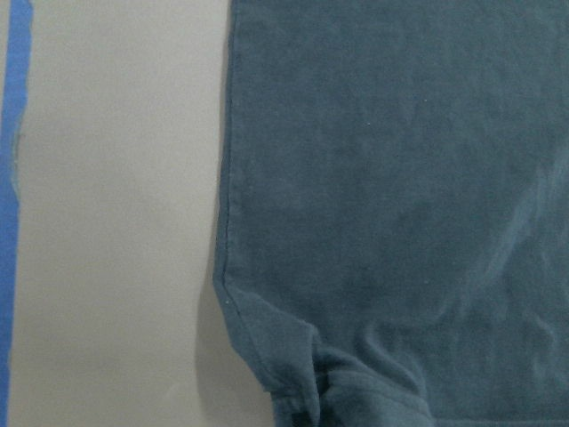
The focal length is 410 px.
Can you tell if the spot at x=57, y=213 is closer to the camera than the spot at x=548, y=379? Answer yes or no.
yes
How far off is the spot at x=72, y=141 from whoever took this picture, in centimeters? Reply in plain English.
The spot at x=72, y=141 sits 18.5 centimeters from the camera.
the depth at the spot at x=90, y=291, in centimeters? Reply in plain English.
In this image, the depth of the spot at x=90, y=291 is roughly 17.6 centimeters.
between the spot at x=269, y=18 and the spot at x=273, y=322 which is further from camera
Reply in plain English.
Of the two, the spot at x=269, y=18 and the spot at x=273, y=322, the farther is the spot at x=269, y=18.
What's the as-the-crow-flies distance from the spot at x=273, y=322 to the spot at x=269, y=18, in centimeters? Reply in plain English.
The spot at x=269, y=18 lies at a distance from the spot at x=273, y=322 of about 15.3 centimeters.
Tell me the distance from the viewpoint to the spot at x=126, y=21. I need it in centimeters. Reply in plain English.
In this image, the depth of the spot at x=126, y=21 is roughly 20.1 centimeters.
